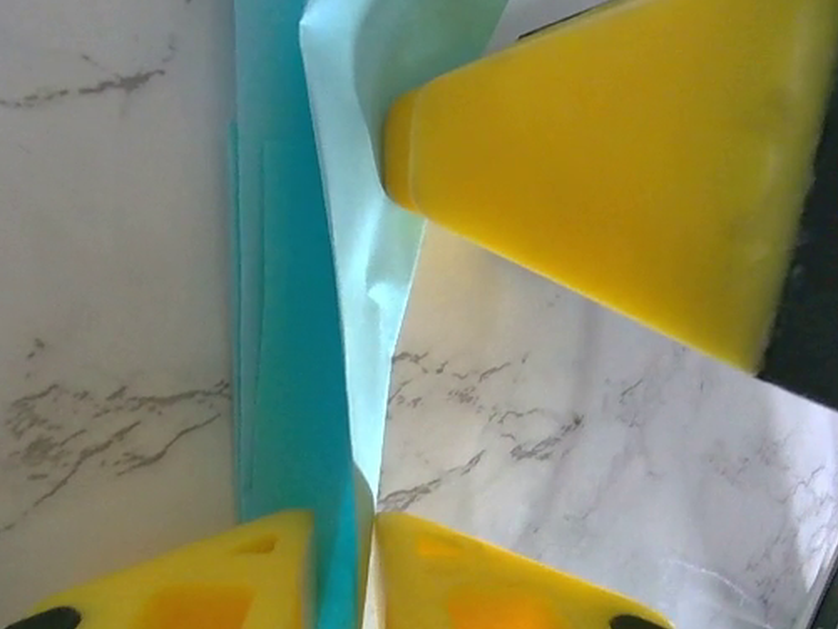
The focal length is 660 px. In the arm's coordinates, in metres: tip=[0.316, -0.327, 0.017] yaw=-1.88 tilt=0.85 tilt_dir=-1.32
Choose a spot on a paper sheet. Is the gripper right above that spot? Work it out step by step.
Paper sheet: at (300, 362)
Spot straight below the gripper: (328, 538)
Error right in the image: about -0.006 m
Error up in the image: about 0.028 m
Image right, in the arm's axes = (cos(yaw), sin(yaw)) = (cos(-1.88), sin(-1.88)) = (-0.304, -0.953)
Image up, in the arm's axes = (-sin(yaw), cos(yaw)) = (0.953, -0.304)
Move = error right * image right + error up * image up = -0.006 * (-0.304, -0.953) + 0.028 * (0.953, -0.304) = (0.029, -0.003) m
Goal = tip + move = (0.316, -0.327) + (0.029, -0.003) = (0.345, -0.330) m
Length of the move = sqrt(0.029^2 + (-0.003)^2) = 0.029 m
Lined up (within 0.02 m)? 0.029 >= 0.02, so no
